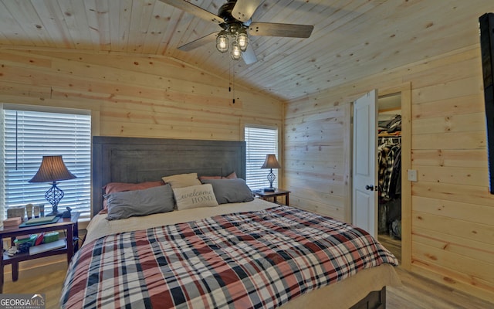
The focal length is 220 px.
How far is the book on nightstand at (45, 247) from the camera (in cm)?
226.0
